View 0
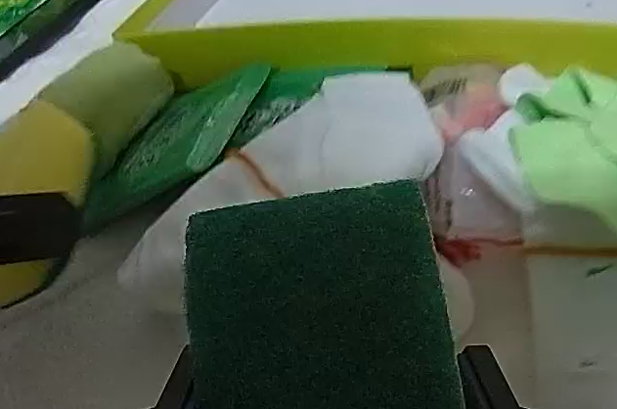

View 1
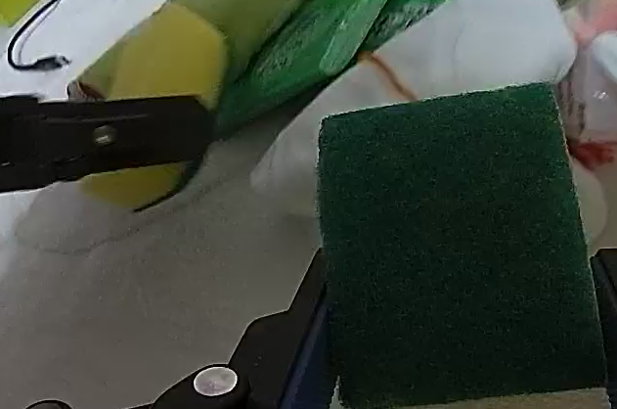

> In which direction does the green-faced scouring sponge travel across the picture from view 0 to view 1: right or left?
right
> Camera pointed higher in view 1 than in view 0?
no
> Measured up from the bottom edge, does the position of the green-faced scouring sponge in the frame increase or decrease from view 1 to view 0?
decrease
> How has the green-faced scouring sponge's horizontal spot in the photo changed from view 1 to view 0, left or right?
left
